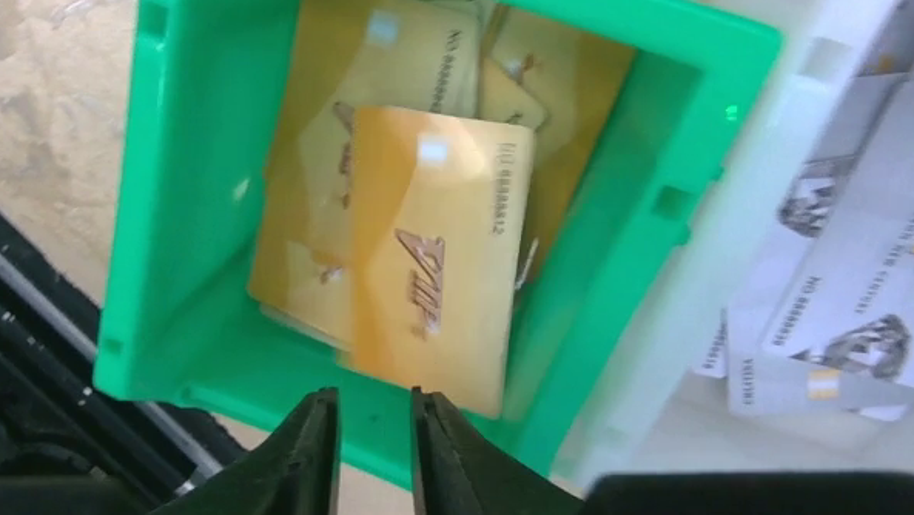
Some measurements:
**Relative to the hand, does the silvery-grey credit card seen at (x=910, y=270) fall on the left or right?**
right

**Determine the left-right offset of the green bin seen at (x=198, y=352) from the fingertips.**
left by 2.3 inches

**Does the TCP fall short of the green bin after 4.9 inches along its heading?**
no

